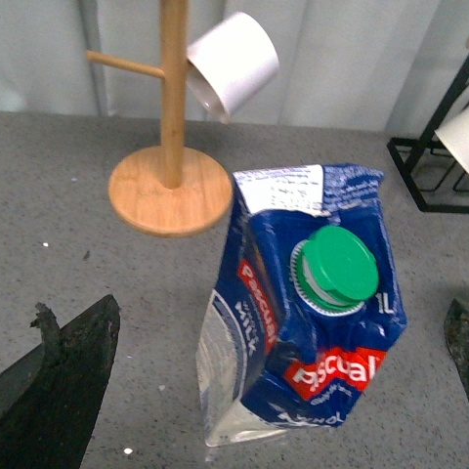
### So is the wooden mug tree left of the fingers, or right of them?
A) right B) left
B

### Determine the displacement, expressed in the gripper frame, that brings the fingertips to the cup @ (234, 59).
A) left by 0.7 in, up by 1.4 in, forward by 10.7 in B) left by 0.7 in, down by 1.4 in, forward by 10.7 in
A

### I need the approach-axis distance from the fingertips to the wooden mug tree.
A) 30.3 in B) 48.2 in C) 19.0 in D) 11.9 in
D

